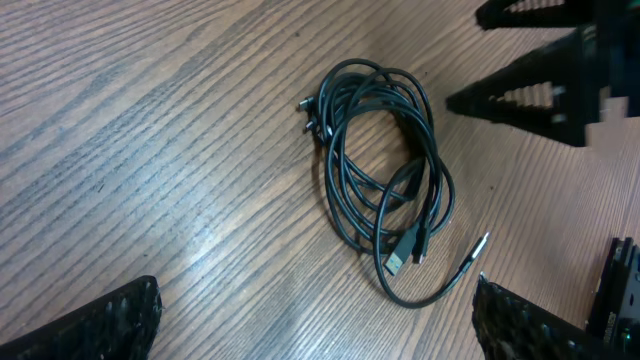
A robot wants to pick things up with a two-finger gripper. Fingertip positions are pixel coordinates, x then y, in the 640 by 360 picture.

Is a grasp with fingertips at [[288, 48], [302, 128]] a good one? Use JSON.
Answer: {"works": false, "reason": "slips"}

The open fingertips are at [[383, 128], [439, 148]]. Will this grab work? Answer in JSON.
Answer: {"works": true}

